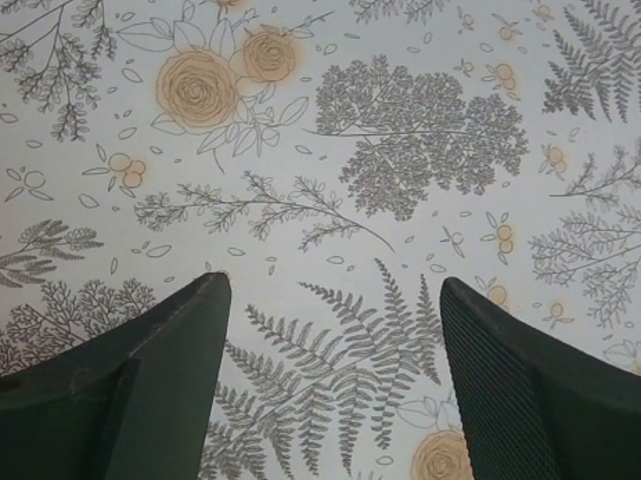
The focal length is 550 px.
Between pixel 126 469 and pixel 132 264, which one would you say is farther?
pixel 132 264

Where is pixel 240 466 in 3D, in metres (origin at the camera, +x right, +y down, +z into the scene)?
(-0.038, 0.109, 0.265)

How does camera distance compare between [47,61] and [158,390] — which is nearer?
[158,390]

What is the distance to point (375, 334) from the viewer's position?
28.7 centimetres

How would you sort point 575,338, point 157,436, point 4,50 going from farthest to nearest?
point 575,338
point 4,50
point 157,436

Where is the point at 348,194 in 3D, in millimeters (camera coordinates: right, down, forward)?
(15, -24, 285)

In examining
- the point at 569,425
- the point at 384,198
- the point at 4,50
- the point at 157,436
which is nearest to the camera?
the point at 569,425

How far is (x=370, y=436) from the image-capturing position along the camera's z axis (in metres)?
0.285

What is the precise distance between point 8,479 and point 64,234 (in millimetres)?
208

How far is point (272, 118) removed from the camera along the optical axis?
274 mm

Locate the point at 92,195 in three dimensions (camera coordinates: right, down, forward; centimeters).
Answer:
(-10.4, -2.0, 25.0)

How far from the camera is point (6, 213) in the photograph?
0.785ft

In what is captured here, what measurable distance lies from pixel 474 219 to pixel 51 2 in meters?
0.240

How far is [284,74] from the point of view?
27.7 cm

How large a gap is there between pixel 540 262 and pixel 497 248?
0.031 m

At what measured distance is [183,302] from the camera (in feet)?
0.396

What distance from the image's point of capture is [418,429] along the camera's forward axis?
0.961 feet

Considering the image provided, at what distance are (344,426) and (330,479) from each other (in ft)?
0.087

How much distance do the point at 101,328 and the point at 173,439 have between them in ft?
0.521

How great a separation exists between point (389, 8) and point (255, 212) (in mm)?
136

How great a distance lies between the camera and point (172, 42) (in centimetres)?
26.1

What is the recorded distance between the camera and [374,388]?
0.286m

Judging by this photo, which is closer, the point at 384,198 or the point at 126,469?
the point at 126,469
